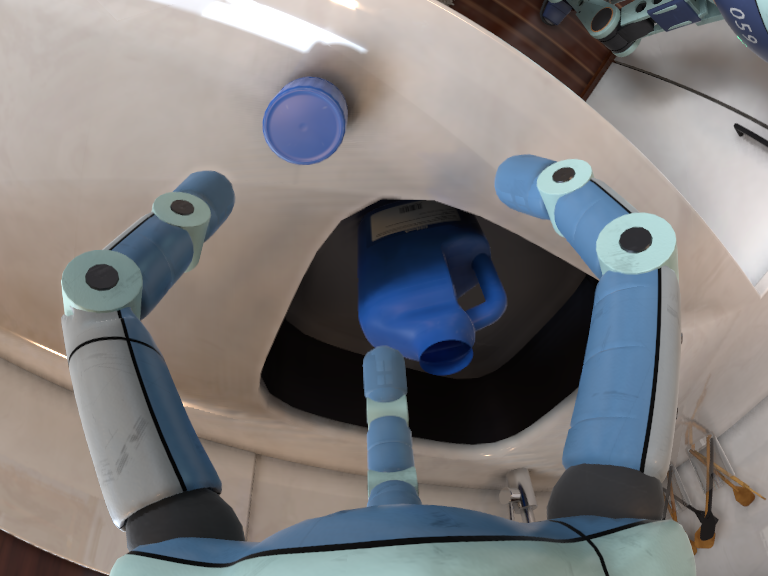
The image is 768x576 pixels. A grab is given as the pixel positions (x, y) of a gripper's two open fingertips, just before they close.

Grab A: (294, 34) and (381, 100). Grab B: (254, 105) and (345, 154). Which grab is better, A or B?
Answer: B

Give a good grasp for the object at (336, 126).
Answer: [[260, 95], [356, 136]]

